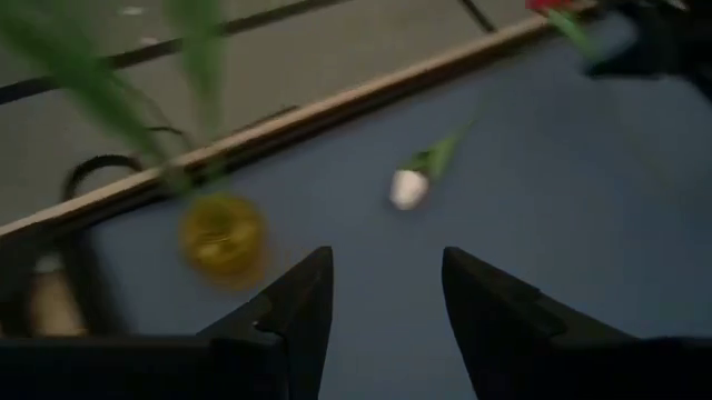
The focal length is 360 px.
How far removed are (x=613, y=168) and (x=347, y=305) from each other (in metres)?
0.402

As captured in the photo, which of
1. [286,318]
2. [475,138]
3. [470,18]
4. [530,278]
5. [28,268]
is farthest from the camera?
[470,18]

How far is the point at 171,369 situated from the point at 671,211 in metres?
0.610

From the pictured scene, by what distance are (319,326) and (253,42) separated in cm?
167.2

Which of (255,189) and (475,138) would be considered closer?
(255,189)

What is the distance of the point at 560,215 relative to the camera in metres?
0.438

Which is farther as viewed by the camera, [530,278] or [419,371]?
[530,278]

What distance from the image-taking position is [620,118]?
1.693 feet

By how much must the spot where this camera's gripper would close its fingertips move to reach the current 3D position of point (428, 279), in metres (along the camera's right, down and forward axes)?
(0.064, 0.061, 0.272)

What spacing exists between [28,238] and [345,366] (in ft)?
1.011

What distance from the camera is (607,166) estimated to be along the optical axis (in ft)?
1.573

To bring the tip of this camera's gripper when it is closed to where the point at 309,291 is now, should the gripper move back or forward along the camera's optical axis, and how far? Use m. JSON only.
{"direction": "back", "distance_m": 0.034}

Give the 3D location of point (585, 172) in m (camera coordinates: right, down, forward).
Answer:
(0.298, -0.040, 0.469)

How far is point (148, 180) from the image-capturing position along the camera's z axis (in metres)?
0.354

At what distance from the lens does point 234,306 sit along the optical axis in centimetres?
34.0

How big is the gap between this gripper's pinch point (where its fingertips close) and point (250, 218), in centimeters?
19.6

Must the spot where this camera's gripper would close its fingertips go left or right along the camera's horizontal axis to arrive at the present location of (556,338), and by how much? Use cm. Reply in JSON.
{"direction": "right", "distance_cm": 2.1}

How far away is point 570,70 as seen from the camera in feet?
1.759

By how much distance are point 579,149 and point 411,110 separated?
236 millimetres

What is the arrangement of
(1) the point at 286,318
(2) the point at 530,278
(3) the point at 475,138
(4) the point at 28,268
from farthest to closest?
(3) the point at 475,138, (2) the point at 530,278, (4) the point at 28,268, (1) the point at 286,318

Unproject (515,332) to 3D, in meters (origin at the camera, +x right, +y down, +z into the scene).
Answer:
(0.028, 0.023, 0.065)

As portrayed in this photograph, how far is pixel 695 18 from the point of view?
0.331 m

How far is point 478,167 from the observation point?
0.445 m

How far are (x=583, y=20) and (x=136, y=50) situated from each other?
59.96 inches

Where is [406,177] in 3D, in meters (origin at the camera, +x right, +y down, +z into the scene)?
(0.052, -0.028, 0.389)

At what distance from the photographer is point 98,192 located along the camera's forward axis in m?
0.351

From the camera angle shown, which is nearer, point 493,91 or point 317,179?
point 317,179
